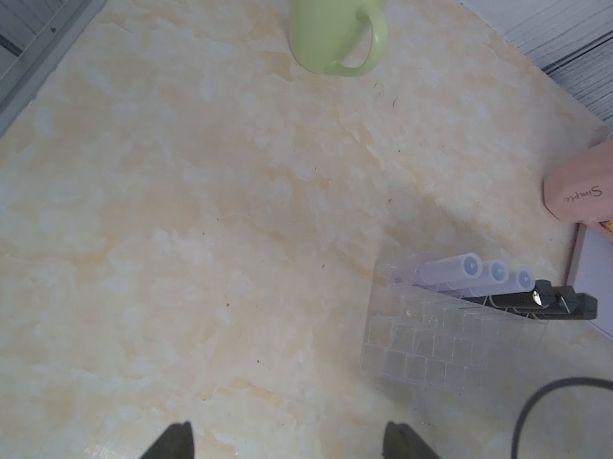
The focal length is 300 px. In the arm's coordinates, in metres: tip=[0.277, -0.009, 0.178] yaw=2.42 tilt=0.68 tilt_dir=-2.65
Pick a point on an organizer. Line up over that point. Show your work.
Organizer: pixel (439, 351)
Going straight down, the gripper lands at: (227, 359)
Gap right in the picture ~ 0.210 m
Gap up in the picture ~ 0.000 m
Picture right, in the arm's axes = (cos(yaw), sin(yaw)) = (cos(2.42), sin(2.42)) = (-0.751, 0.661)
Picture up, in the arm's axes = (-sin(yaw), cos(yaw)) = (-0.661, -0.751)
Move = gap right * picture right + gap up * picture up = 0.210 * (-0.751, 0.661) + 0.000 * (-0.661, -0.751) = (-0.158, 0.139) m
Target = tip + move = (0.277, -0.009) + (-0.158, 0.139) = (0.119, 0.130) m
Distance to move = sqrt((-0.158)**2 + 0.139**2) = 0.210 m
Lined up before the move (within 0.02 m)? 0.210 >= 0.02, so no
